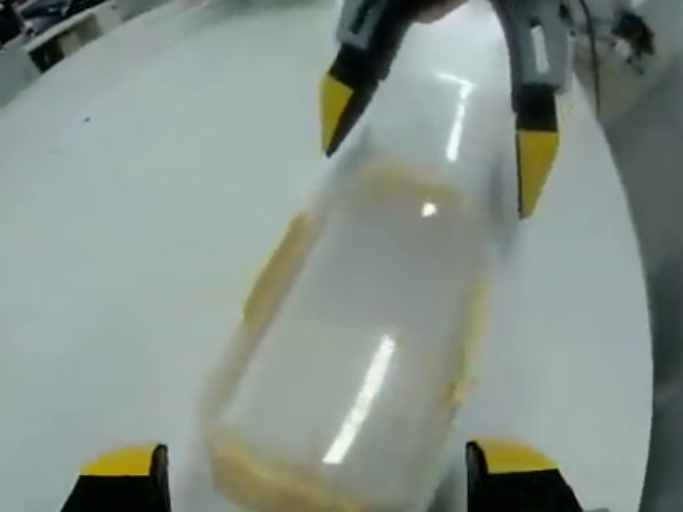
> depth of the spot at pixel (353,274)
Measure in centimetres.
19.4 cm.
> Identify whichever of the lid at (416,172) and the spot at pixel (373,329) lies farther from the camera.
The lid at (416,172).
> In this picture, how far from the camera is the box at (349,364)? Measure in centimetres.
16.3 cm.
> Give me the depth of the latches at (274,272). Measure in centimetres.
19.5 cm.
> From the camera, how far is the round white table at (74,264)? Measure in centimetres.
20.2 cm.
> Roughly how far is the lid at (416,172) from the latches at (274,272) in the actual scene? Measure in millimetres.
125 mm.
